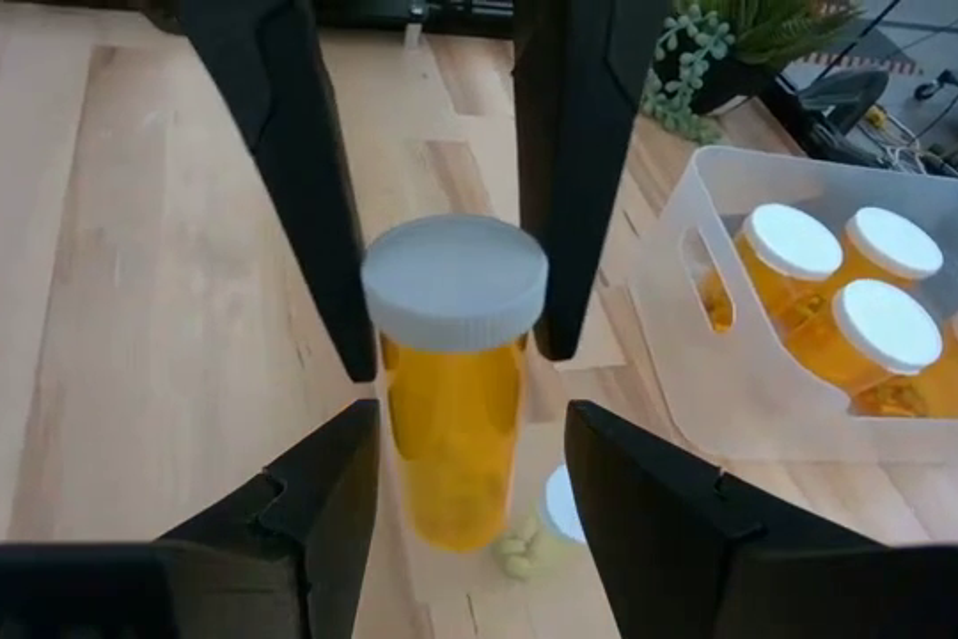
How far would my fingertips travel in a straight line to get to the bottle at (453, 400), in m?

approx. 0.031 m

